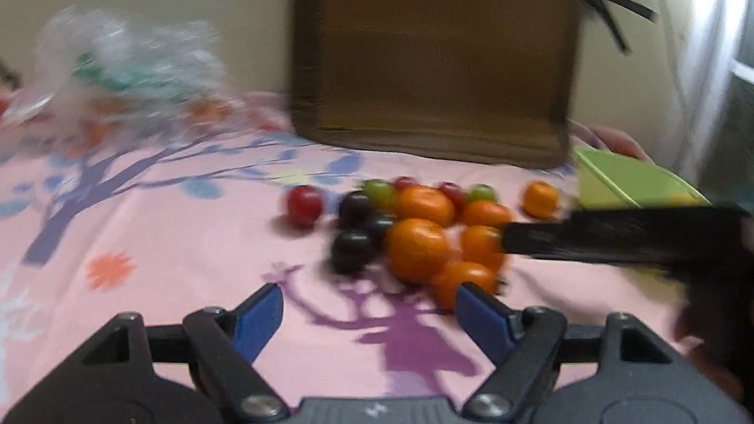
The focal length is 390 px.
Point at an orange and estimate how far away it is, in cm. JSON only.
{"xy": [416, 245], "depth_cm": 21.6}
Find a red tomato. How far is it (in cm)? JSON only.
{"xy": [303, 202], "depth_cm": 25.3}
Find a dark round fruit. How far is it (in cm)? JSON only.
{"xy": [353, 251], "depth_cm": 22.3}
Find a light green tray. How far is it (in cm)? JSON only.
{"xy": [600, 179], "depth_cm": 30.5}
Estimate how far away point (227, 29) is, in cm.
41.4
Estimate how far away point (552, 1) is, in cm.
42.3
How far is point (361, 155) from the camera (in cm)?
39.5
